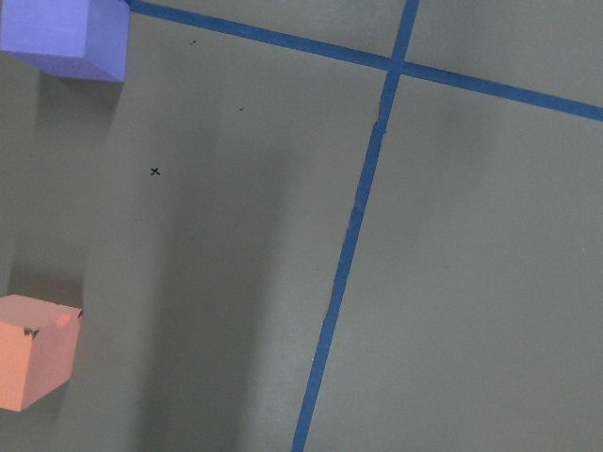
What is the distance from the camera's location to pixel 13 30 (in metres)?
0.289

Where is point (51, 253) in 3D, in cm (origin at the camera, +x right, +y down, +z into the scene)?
(-20.5, 2.4, 35.5)

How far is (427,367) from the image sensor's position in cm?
35.0

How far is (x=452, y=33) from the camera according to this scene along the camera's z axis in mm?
336

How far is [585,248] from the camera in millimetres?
341

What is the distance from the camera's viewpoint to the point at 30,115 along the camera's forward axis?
350 mm

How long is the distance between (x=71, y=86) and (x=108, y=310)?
18.3 centimetres

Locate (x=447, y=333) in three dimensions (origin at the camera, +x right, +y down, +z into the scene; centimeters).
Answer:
(11.5, 8.7, 34.8)

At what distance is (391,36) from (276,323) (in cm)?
24.4

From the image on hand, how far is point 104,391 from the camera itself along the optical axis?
360mm

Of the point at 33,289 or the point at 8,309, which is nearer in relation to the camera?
the point at 8,309

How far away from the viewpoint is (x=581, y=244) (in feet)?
1.119

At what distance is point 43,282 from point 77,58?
0.596 feet

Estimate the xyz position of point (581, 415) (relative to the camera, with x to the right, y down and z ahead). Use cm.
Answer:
(22.4, 15.4, 34.8)

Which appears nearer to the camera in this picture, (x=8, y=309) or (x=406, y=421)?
(x=8, y=309)

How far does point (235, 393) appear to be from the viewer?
1.169 feet

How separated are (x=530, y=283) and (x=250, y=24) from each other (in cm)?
30.1

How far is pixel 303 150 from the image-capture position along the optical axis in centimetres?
34.5

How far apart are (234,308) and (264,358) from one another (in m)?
0.048

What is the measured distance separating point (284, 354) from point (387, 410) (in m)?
0.095
